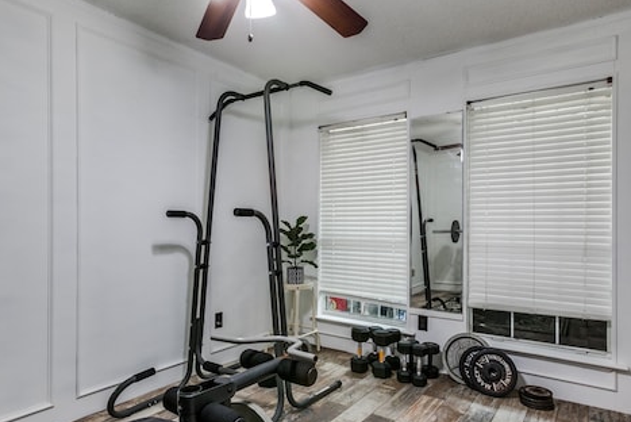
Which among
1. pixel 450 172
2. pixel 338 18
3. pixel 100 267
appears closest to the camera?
pixel 338 18

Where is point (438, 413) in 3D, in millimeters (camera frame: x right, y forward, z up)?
(783, 2567, -1292)

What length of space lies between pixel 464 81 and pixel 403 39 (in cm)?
60

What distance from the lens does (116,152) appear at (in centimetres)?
269

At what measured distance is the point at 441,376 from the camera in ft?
10.4

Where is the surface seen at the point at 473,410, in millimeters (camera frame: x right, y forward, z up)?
(1019, 2600, -1290)

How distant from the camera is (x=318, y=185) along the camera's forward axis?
13.0ft

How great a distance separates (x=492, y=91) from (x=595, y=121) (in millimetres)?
709

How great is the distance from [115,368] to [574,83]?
12.0 feet

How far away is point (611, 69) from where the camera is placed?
2.69 metres

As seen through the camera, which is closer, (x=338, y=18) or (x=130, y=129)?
(x=338, y=18)

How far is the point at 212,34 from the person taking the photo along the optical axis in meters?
2.21

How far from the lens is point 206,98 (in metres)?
3.31

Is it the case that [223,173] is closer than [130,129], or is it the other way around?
[130,129]

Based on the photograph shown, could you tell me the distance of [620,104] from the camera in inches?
104

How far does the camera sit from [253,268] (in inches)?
146

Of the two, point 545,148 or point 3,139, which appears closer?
point 3,139

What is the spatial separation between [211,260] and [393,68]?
2272mm

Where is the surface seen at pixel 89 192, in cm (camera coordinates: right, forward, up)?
(-143, 253, 11)

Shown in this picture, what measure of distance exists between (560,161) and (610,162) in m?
0.28

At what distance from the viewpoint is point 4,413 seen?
2.12 metres

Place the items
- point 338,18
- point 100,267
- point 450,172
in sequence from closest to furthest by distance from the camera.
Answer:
point 338,18
point 100,267
point 450,172

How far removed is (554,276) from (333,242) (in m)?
1.84
